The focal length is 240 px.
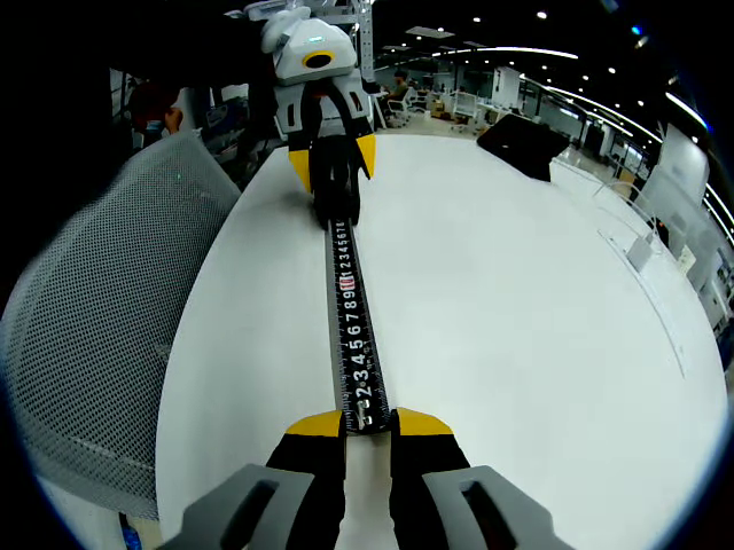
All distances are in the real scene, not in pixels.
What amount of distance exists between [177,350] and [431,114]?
16.322 ft

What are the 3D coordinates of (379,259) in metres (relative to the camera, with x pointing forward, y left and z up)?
(0.200, -0.008, 0.026)

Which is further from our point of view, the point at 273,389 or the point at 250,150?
the point at 250,150

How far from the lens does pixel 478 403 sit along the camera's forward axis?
4.76 inches

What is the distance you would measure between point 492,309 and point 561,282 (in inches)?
3.72

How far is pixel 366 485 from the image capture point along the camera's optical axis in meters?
0.095

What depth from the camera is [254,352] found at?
14.6 centimetres

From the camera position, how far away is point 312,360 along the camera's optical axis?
5.64 inches

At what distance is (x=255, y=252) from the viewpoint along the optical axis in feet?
0.711

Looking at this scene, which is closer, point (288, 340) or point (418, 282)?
point (288, 340)

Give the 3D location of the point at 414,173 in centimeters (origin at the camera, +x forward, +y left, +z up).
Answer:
(32.3, -6.7, 17.2)

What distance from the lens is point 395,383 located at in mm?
133

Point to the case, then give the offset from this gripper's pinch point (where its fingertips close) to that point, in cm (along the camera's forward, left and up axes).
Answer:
(336, 189), offset (10.3, 3.6, 16.4)

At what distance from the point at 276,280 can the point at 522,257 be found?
223 millimetres

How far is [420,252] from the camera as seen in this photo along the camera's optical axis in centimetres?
20.3

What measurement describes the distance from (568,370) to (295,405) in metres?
0.187

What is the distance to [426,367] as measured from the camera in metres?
0.138

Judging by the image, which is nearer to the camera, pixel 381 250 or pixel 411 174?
pixel 381 250
